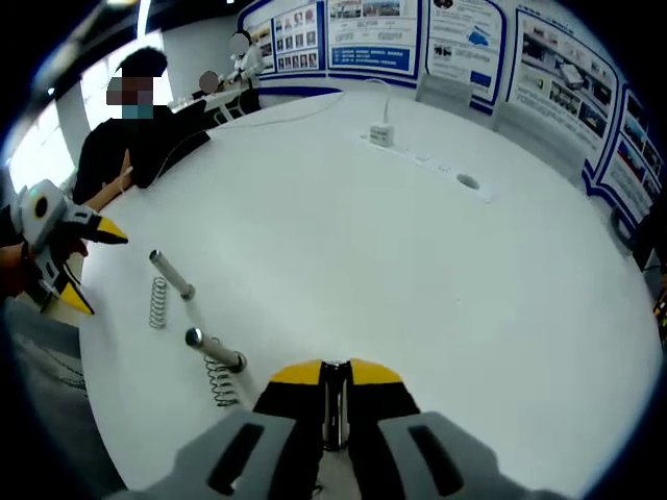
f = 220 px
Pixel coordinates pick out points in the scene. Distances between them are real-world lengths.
The direct distance between the point at 231,180 and the point at 490,407 works out to 40.2 cm.
Ranking the point at 246,168 and the point at 490,407 by depth, the farther comes out as the point at 246,168.
The depth of the point at 378,140 is 33.9 cm.
The point at 302,123 lies at a distance from the point at 368,117 of about 17.3 cm.
Of the point at 231,180 and the point at 368,117, the more remote from the camera is the point at 368,117.
